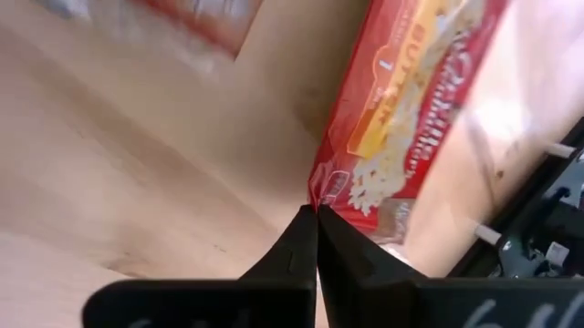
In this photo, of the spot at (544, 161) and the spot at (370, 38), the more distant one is the spot at (544, 161).
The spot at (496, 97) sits 0.193 meters from the camera.
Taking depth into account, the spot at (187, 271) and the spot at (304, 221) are 0.060 meters apart.
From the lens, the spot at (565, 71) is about 0.230 meters away.
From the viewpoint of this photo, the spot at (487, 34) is 0.145 meters away.
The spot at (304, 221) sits 0.089 meters from the camera.
